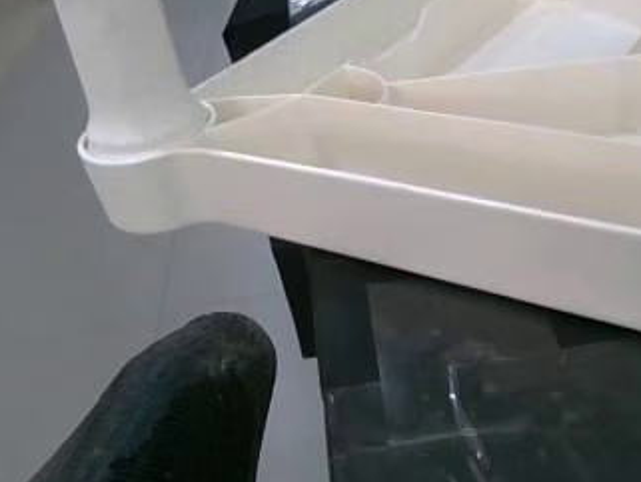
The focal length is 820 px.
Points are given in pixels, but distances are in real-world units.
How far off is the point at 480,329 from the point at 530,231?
0.04 m

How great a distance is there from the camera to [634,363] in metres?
0.22

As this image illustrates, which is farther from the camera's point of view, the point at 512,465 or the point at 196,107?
the point at 196,107

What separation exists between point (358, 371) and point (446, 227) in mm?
48

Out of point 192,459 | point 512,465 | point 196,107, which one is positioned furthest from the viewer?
point 196,107

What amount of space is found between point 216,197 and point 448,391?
4.28 inches

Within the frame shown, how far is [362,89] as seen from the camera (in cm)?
31.8

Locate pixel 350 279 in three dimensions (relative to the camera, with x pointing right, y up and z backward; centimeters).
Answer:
(1.0, -1.3, -26.9)

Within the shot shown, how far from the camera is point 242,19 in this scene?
75.5 cm

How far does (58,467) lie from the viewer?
73 mm

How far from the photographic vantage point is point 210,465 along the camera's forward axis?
0.08 metres

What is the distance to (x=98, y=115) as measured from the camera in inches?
11.23

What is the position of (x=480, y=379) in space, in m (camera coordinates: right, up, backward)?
(0.044, -0.038, -0.223)

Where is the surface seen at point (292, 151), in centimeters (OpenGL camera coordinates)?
(-0.9, 3.2, -30.3)

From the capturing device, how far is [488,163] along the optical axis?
0.855ft

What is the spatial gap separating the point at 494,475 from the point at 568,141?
3.95 inches

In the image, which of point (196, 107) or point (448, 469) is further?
point (196, 107)

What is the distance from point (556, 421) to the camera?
206 mm

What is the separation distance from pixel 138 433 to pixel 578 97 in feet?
0.79

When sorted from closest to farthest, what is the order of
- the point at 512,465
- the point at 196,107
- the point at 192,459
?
the point at 192,459 → the point at 512,465 → the point at 196,107

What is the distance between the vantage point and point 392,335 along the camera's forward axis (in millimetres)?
243

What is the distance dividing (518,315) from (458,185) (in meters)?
0.05

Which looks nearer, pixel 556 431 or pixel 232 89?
pixel 556 431
